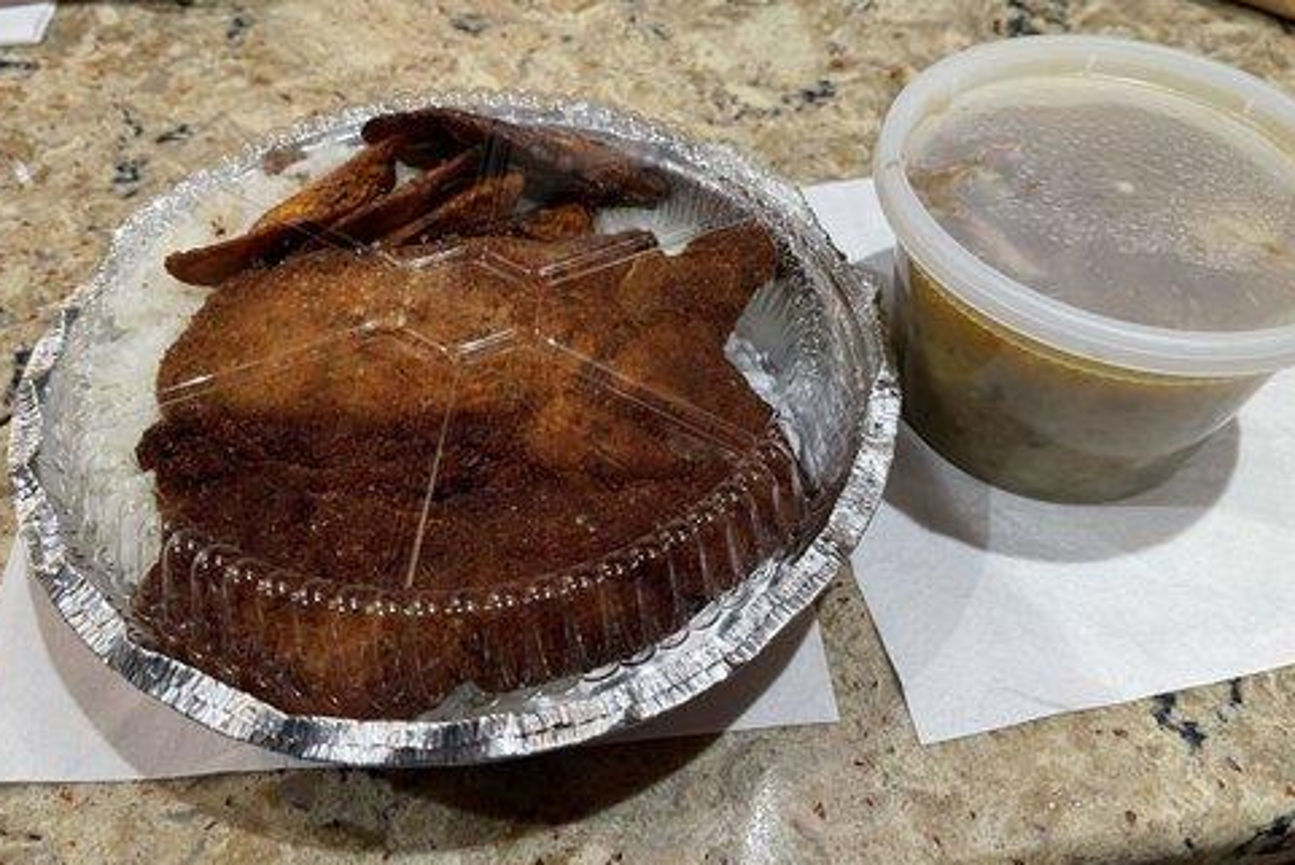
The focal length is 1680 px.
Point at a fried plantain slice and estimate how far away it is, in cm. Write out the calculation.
Position in the image: (523, 152)
Edges: (370, 119), (666, 187)
Span in pixels = sqrt((666 - 370)**2 + (187 - 119)**2) = 304 px
True span ~ 8.6 cm
Depth = focal length * true span / span in pixels = 1680 * 8.6 / 304 = 47.5 cm
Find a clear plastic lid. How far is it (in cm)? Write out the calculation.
Position in the image: (453, 408)
Edges: (57, 481), (865, 343)
Span in pixels = sqrt((865 - 57)**2 + (481 - 343)**2) = 820 px
True span ~ 20.5 cm
Depth = focal length * true span / span in pixels = 1680 * 20.5 / 820 = 42.0 cm
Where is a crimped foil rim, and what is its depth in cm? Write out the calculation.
Position in the image: (542, 707)
Edges: (41, 578), (889, 456)
Span in pixels = sqrt((889 - 41)**2 + (578 - 456)**2) = 857 px
True span ~ 20.2 cm
Depth = focal length * true span / span in pixels = 1680 * 20.2 / 857 = 39.6 cm
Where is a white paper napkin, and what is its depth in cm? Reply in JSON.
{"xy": [146, 739], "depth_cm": 42.3}
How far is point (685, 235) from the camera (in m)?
0.473
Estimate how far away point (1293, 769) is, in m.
0.428
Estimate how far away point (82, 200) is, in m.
0.588
